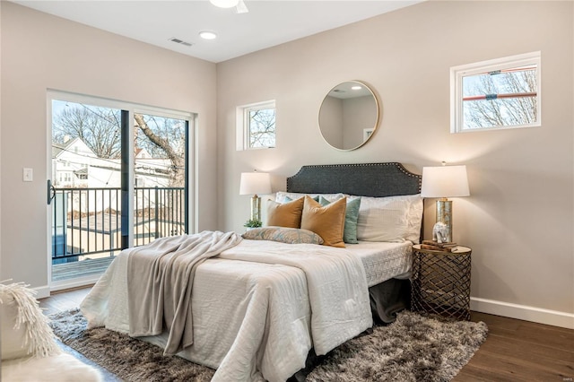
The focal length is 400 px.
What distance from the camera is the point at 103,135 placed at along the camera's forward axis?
4.44 metres

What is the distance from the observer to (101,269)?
448 centimetres

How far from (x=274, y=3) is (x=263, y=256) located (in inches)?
95.5

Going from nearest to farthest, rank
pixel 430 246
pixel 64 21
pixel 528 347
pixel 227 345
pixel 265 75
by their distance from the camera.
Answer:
pixel 227 345
pixel 528 347
pixel 430 246
pixel 64 21
pixel 265 75

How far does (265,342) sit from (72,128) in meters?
3.36

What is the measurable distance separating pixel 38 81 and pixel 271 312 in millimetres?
3348

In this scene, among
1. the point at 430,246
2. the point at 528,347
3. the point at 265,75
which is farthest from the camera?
the point at 265,75

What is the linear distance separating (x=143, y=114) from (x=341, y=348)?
3613mm

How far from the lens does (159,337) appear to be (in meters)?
2.55

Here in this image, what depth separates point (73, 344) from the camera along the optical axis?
2.63 meters

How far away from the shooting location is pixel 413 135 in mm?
3721

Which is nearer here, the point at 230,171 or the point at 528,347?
the point at 528,347

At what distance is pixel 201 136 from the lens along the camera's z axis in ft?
17.4

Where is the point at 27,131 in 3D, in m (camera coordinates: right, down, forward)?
(-2.43, -0.56, 3.75)

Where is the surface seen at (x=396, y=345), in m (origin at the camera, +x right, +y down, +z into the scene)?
(0.71, 0.99, 2.57)

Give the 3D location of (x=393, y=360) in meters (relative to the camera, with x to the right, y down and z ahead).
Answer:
(0.63, 1.00, 2.37)

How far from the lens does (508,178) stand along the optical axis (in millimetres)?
3201

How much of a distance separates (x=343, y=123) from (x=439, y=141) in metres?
1.04

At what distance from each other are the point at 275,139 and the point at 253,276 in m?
2.91

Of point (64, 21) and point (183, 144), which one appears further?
point (183, 144)

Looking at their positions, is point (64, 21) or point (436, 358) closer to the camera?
point (436, 358)

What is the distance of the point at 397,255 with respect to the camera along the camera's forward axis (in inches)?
125

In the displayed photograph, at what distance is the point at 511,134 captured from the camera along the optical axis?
3184 millimetres
